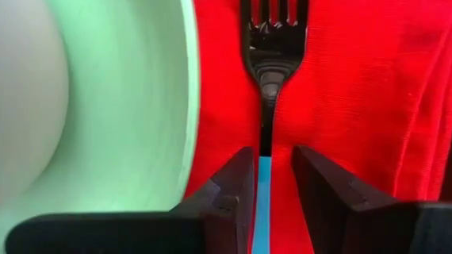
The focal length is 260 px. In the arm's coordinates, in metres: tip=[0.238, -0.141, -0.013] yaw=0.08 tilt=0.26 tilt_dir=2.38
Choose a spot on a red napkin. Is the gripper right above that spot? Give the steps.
Red napkin: at (372, 63)
Going straight down, the gripper lands at: (274, 155)
Offset right in the picture ≈ 0.036 m
Offset up in the picture ≈ 0.039 m
Picture right, in the arm's axes = (cos(yaw), sin(yaw)) = (cos(0.08), sin(0.08)) = (0.997, 0.080)
Picture up, in the arm's axes = (-sin(yaw), cos(yaw)) = (-0.080, 0.997)
Move = offset right * picture right + offset up * picture up = 0.036 * (0.997, 0.080) + 0.039 * (-0.080, 0.997) = (0.033, 0.042) m
Target = tip + move = (0.238, -0.141) + (0.033, 0.042) = (0.271, -0.099) m
Length of the move = sqrt(0.033^2 + 0.042^2) = 0.053 m
Lined up (within 0.02 m)? 0.053 >= 0.02, so no
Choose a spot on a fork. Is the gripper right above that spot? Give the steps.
Fork: at (270, 55)
Going straight down, the gripper lands at: (274, 155)
Offset right in the picture ≈ -0.002 m
Offset up in the picture ≈ 0.041 m
Picture right, in the arm's axes = (cos(yaw), sin(yaw)) = (cos(0.08), sin(0.08)) = (0.997, 0.080)
Picture up, in the arm's axes = (-sin(yaw), cos(yaw)) = (-0.080, 0.997)
Move = offset right * picture right + offset up * picture up = -0.002 * (0.997, 0.080) + 0.041 * (-0.080, 0.997) = (-0.005, 0.041) m
Target = tip + move = (0.238, -0.141) + (-0.005, 0.041) = (0.233, -0.100) m
Length of the move = sqrt((-0.005)^2 + 0.041^2) = 0.041 m
Lined up (within 0.02 m)? 0.041 >= 0.02, so no
